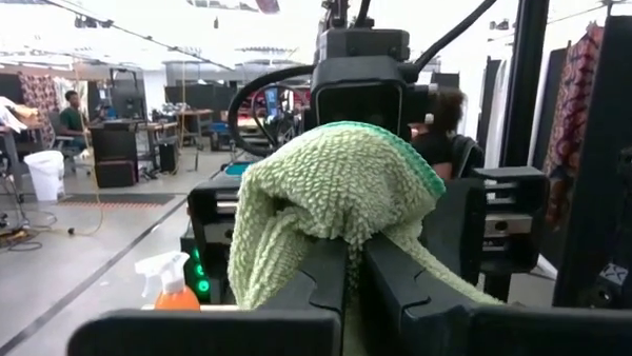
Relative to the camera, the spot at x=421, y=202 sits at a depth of 10 cm.
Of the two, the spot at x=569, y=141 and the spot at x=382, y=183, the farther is the spot at x=569, y=141.
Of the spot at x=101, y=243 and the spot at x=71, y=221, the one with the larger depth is the spot at x=71, y=221.
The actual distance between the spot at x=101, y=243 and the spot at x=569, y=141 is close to 404 cm.
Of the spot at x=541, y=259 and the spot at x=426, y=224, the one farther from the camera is the spot at x=541, y=259.
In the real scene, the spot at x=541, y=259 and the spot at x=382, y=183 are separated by 321 cm, point to point.
